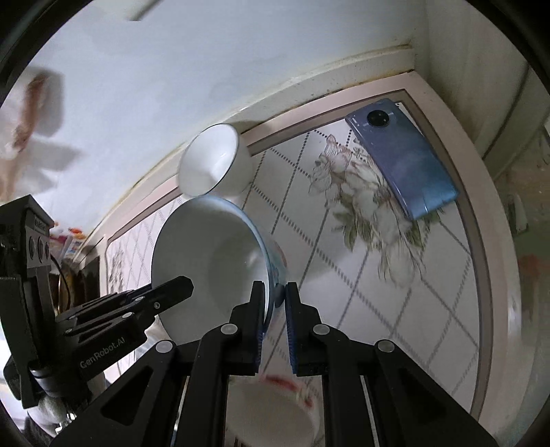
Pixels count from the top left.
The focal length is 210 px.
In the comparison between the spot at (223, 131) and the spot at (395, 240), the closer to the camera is the spot at (395, 240).
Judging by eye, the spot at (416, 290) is 17.2 cm from the camera.
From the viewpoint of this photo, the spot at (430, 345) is 15.1 cm away.
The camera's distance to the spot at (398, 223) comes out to 19.3 cm.
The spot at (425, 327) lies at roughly 15.9 cm from the camera.
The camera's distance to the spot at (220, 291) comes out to 16.5 cm.
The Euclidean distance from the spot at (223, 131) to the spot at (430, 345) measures 35.9 cm.
